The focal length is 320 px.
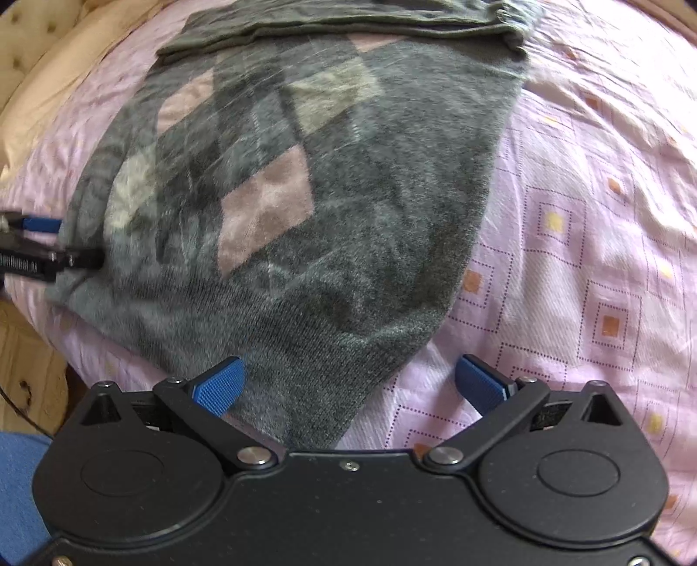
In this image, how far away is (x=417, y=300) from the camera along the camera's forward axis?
142 millimetres

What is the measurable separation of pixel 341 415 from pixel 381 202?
0.104m

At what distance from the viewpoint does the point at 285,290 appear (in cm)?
15.7

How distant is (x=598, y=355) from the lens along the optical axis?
11.4cm

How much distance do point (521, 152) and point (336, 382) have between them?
156mm

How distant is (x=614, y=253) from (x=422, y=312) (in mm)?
107

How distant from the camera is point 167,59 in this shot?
0.275 meters

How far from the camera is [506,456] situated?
0.053 m

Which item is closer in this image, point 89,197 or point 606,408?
point 606,408

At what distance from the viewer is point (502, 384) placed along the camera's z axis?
0.296ft

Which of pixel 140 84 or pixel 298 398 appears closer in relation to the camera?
pixel 298 398

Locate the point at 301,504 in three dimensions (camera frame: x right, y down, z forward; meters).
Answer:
(-0.009, 0.037, 0.045)

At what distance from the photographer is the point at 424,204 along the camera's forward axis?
154 millimetres

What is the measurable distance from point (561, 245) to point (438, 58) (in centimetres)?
16.9

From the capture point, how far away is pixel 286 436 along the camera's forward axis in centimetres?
13.9

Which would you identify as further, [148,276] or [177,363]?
[148,276]

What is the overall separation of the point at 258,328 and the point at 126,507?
12.1cm

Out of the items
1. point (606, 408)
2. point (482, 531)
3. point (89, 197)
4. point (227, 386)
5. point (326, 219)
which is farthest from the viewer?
point (89, 197)

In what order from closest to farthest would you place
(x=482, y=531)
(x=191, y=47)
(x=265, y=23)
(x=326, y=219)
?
(x=482, y=531), (x=326, y=219), (x=265, y=23), (x=191, y=47)

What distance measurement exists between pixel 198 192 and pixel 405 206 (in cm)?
13.1

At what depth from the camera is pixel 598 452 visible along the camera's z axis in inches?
1.84

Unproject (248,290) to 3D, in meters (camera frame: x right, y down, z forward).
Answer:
(-0.054, 0.002, 0.162)

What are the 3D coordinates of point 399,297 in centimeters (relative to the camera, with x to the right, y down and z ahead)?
(2.1, 0.5, 14.5)
